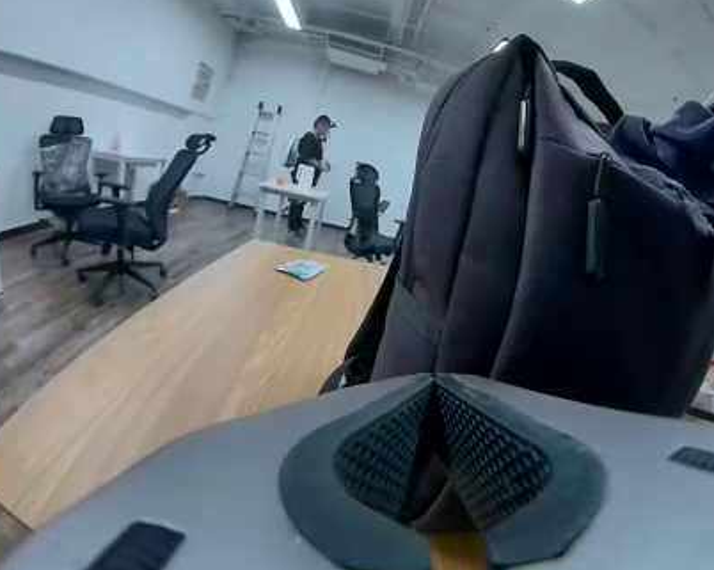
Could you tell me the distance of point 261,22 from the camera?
3121mm

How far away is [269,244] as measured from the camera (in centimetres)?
83.4

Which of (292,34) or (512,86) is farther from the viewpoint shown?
(292,34)

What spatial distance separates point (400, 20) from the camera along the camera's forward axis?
8.588ft

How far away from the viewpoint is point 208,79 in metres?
3.490

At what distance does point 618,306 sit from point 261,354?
39.0 centimetres

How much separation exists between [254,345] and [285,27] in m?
5.086

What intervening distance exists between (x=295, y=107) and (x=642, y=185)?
5.026 meters

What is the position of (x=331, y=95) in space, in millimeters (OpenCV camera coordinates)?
(-585, -3107, 3909)

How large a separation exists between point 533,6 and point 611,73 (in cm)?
172.4

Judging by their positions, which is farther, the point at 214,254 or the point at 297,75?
the point at 297,75

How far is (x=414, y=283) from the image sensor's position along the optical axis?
0.160 metres

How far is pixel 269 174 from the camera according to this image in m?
4.373

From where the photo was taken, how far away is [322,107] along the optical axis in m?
3.987

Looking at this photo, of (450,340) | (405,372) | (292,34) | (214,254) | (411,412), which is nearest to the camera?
(411,412)

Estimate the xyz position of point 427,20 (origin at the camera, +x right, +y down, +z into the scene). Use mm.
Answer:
(738, -3674, 2603)

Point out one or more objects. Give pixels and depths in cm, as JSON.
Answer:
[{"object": "backpack", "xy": [572, 253], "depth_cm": 8.9}]

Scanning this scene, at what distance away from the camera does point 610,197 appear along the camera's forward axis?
0.082 m
